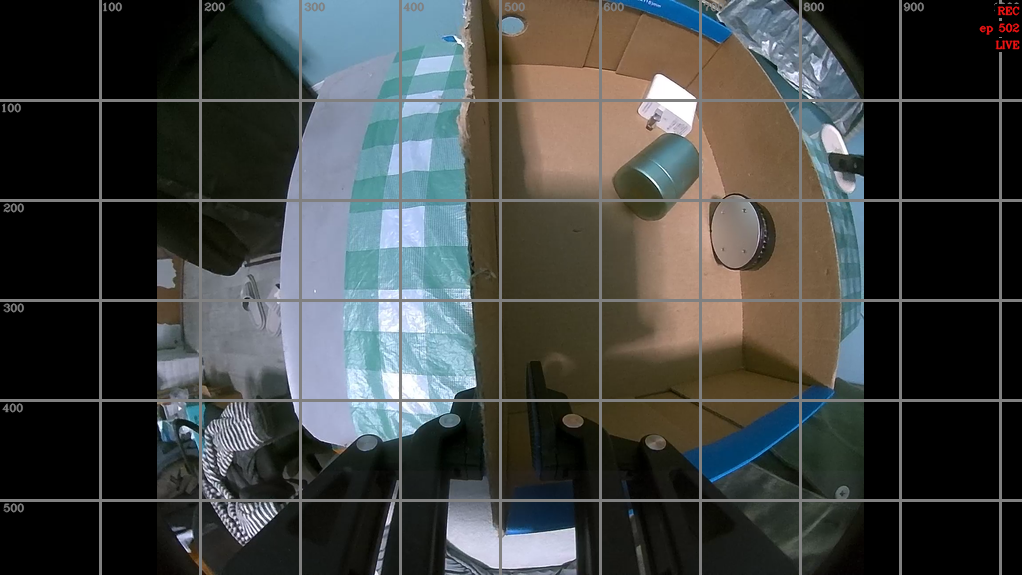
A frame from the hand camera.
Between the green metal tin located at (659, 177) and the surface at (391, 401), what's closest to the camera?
the green metal tin located at (659, 177)
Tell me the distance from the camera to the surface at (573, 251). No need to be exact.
18 centimetres
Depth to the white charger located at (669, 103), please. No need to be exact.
16 centimetres
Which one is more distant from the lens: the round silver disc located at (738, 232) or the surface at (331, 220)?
the surface at (331, 220)
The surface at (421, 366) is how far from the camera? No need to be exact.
18 centimetres
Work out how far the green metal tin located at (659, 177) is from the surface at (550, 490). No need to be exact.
18 centimetres
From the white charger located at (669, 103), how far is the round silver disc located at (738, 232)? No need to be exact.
12 centimetres
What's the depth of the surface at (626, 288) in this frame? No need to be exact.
18 centimetres
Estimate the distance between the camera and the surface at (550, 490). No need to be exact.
9 centimetres
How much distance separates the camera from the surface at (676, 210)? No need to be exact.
18 centimetres
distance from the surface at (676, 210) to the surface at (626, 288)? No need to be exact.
8 centimetres
